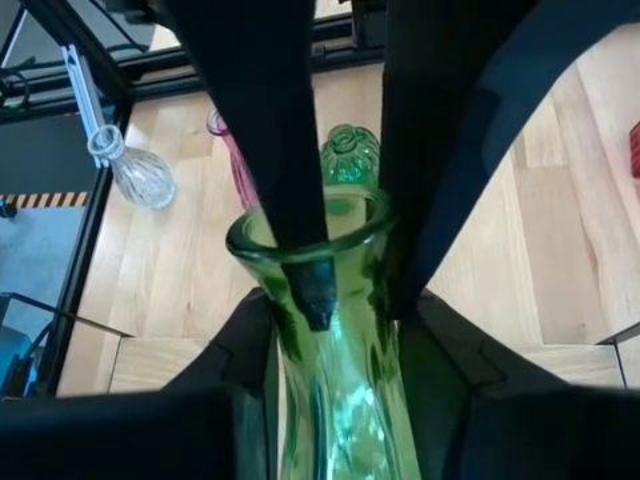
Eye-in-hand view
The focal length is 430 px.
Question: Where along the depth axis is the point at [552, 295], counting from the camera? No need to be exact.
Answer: 37 cm

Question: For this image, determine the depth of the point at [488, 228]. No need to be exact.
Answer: 41 cm

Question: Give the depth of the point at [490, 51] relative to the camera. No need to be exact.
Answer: 6 cm

